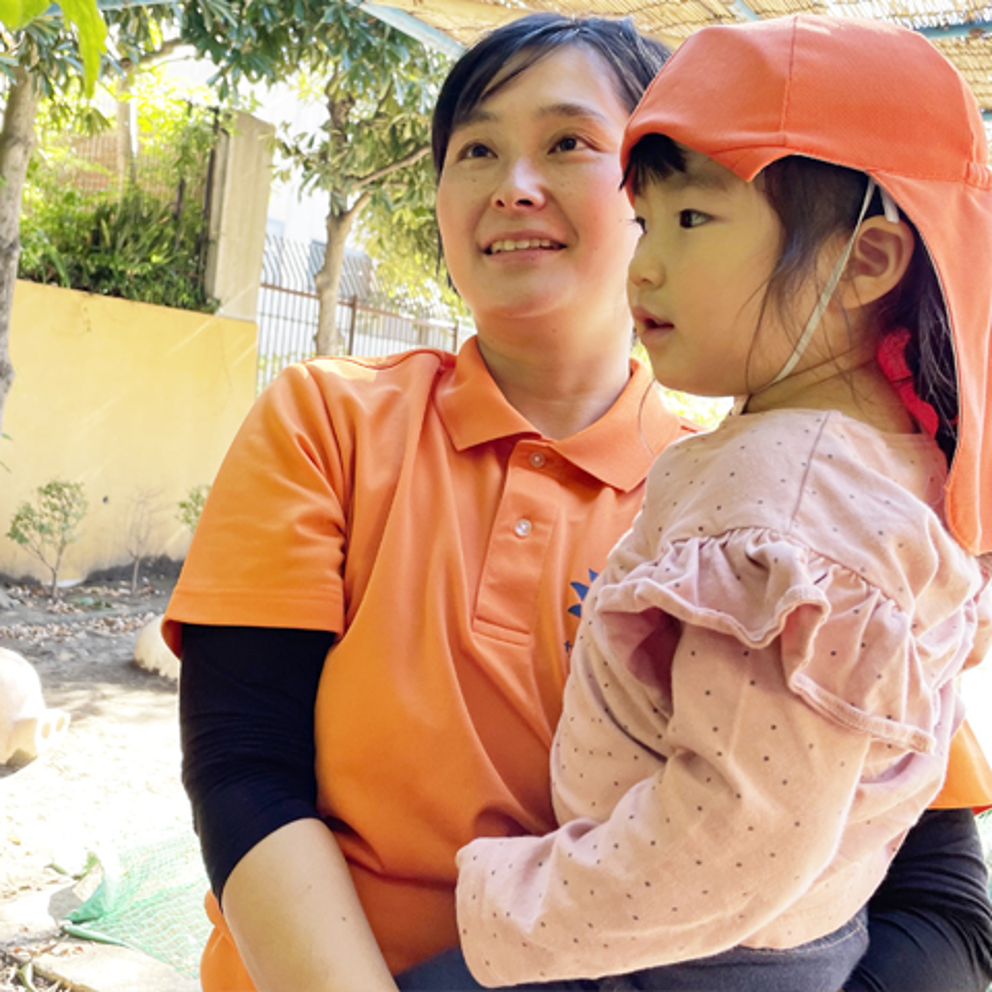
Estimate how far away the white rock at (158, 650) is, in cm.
676.6
